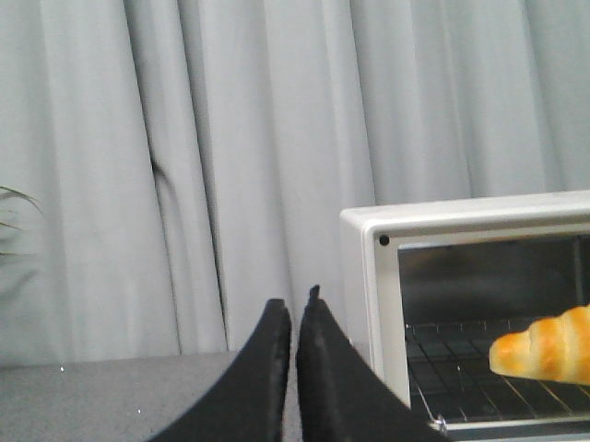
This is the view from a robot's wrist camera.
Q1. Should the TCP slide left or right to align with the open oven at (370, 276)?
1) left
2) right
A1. 2) right

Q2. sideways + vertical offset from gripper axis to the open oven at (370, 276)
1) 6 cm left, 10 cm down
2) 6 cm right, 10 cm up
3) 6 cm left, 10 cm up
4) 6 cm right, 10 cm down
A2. 4) 6 cm right, 10 cm down

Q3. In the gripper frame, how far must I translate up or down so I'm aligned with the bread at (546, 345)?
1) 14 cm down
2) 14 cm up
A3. 1) 14 cm down

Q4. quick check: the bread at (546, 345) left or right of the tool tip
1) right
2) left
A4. 1) right

